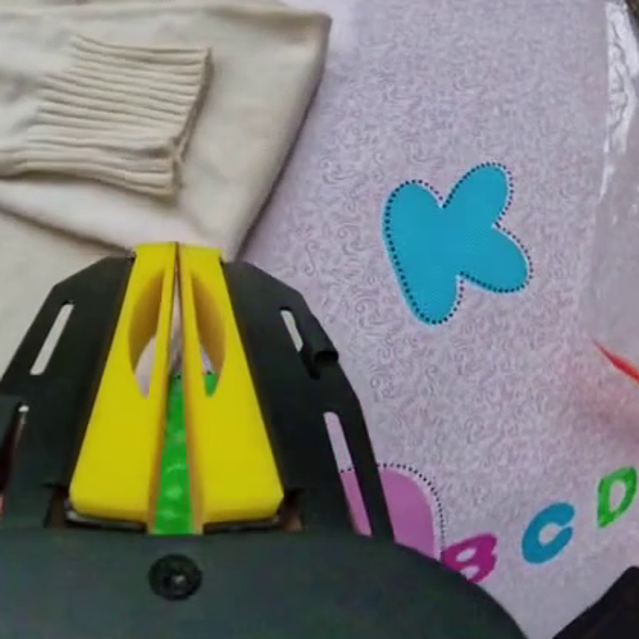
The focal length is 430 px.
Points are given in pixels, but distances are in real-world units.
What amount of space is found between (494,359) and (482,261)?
4.9 cm

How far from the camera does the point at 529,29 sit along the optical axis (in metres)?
0.227

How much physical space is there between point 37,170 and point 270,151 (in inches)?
4.68

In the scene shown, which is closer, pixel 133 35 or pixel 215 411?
pixel 215 411

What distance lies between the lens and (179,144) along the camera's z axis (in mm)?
183

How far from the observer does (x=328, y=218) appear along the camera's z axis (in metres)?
0.206

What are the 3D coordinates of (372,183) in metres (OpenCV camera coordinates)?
(0.029, -0.065, 0.209)

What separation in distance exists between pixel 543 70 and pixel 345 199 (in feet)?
0.528

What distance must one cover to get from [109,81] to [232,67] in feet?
0.215

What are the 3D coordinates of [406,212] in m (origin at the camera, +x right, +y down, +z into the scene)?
(0.045, -0.051, 0.212)

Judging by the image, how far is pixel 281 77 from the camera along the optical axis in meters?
0.192

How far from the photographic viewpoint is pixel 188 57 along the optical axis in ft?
0.594

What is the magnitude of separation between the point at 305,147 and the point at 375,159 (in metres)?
0.036

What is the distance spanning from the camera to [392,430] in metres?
0.214

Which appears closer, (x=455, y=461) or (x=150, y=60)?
(x=150, y=60)

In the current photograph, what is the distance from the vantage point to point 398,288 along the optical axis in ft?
0.695

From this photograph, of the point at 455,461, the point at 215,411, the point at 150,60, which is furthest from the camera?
the point at 455,461

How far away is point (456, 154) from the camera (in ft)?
0.712

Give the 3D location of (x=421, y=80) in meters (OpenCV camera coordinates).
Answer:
(0.063, -0.125, 0.214)

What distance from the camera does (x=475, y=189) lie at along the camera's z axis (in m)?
0.219

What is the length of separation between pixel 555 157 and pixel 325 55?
0.476 feet

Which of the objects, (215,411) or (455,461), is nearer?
(215,411)

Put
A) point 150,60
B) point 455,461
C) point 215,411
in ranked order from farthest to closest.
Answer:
point 455,461 → point 150,60 → point 215,411
